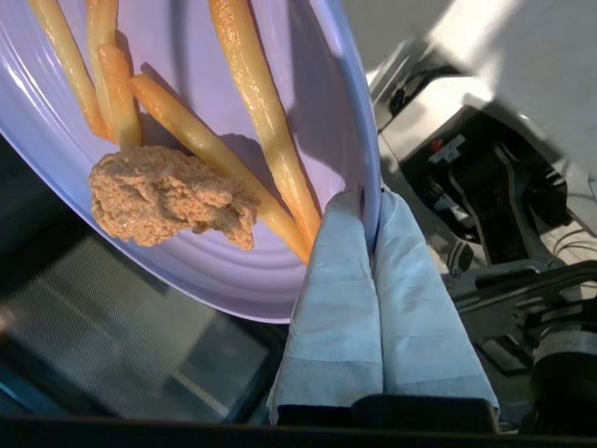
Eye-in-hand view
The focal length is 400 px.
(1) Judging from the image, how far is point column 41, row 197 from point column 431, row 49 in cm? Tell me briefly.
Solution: ~43.4 cm
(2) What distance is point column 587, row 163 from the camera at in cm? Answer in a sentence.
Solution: Its depth is about 24.3 cm.
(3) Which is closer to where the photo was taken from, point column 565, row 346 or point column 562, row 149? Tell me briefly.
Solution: Looks like point column 562, row 149.
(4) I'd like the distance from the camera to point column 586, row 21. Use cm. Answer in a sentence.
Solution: Point column 586, row 21 sits about 19.9 cm away.
